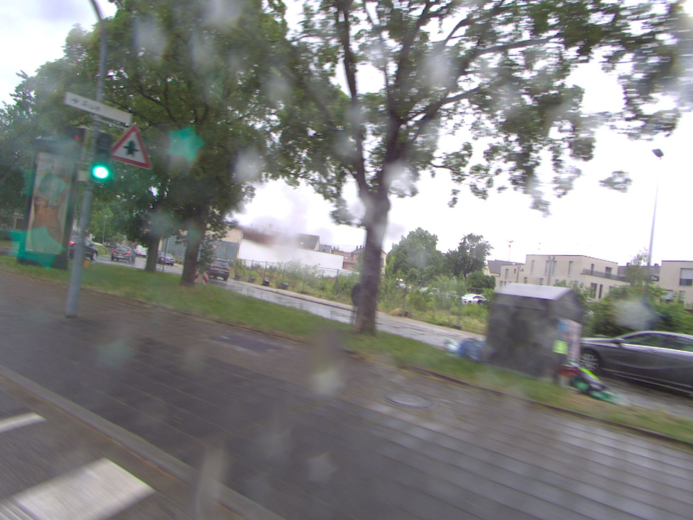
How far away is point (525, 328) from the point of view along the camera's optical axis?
748 centimetres

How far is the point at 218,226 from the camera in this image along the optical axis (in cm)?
1538

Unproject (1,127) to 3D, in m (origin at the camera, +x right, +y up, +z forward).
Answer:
(-33.68, 12.43, 43.40)

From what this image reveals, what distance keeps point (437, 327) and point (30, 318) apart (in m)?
15.3

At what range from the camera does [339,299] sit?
90.7 feet

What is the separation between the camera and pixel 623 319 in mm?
14505

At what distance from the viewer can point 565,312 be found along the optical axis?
763 cm

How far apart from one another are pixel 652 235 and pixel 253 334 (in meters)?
13.8

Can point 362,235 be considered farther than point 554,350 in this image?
Yes

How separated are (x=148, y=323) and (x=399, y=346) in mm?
4707

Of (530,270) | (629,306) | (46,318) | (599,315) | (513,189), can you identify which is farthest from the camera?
(530,270)

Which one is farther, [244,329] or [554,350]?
[244,329]

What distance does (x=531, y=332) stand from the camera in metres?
7.45

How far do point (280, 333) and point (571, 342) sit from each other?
550 cm

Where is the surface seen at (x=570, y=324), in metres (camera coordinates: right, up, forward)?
(4.19, -1.15, 7.81)

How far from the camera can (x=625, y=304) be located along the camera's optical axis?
1452cm

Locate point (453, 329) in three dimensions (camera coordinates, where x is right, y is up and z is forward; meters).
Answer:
(4.98, -3.08, 19.56)

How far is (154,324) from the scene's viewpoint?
788cm

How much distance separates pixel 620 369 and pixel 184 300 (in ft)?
38.2

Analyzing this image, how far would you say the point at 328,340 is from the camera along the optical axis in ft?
25.6

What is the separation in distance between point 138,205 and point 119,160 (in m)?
16.1

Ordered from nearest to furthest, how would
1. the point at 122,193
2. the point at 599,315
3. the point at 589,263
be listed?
the point at 599,315, the point at 122,193, the point at 589,263
